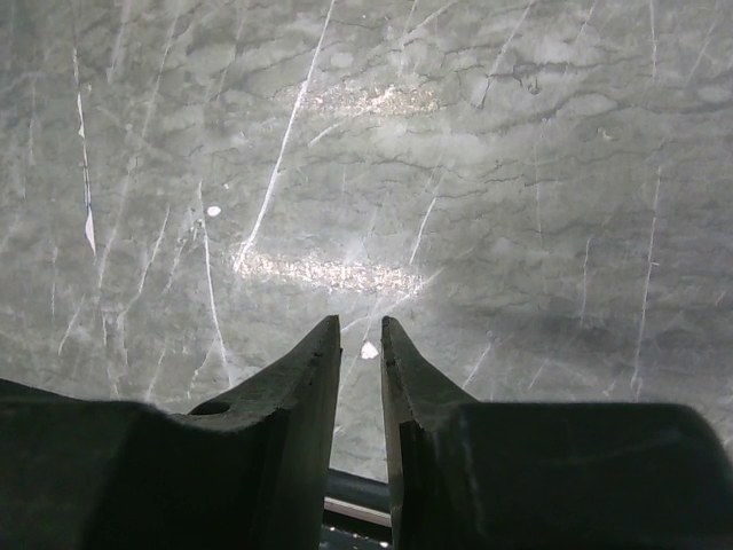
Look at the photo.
> Between the surface at column 378, row 423 and the surface at column 631, row 47, what's closest to the camera? Reply in plain English.
The surface at column 631, row 47 is the nearer one.
> The surface at column 528, row 305 nearer to the lens than the surface at column 135, row 332?
Yep.
> Is the surface at column 175, row 303 nearer to the camera than the surface at column 389, row 238, or the other way round? Reply in plain English.
That's the surface at column 389, row 238.
> What is the distance between the camera and the surface at column 20, row 190? Reply in plain English.
Roughly 27.0 centimeters from the viewpoint.
